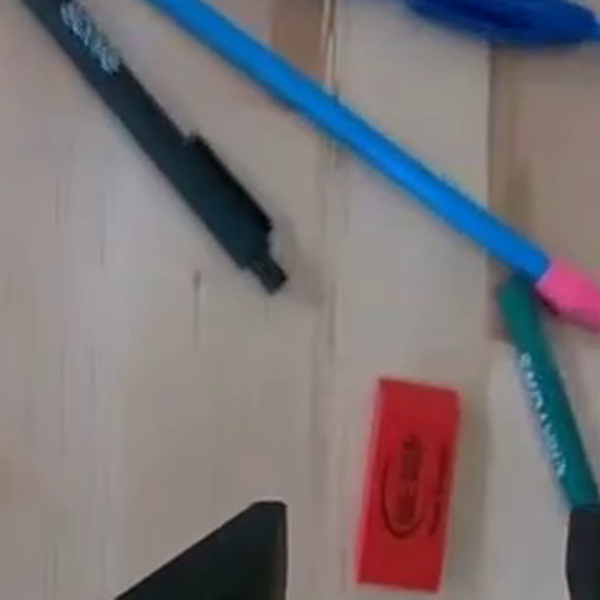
Question: In the camera image, which way does the gripper travel when it goes straight from the black pen at (179, 154) over to the red eraser: left or right?
[a] left [b] right
Answer: b

Question: Measured horizontally, which side edge of the photo is a longer distance from the red eraser: right or left?
[a] right [b] left
Answer: b

Question: Rotating the picture 90 degrees counterclockwise, which would sit farther left, the red eraser or the black pen at (179, 154)?
[a] the red eraser [b] the black pen
Answer: b

Question: To widen the gap between the blue pen at (566, 287) and the black pen at (179, 154) by moving only the black pen at (179, 154), should it be shoved right or left in the image?
[a] right [b] left
Answer: b

Question: In a y-up frame laid over the photo, is the y component of the offset vector from the black pen at (179, 154) toward the blue pen at (566, 287) positive or negative?
[a] negative [b] positive
Answer: a

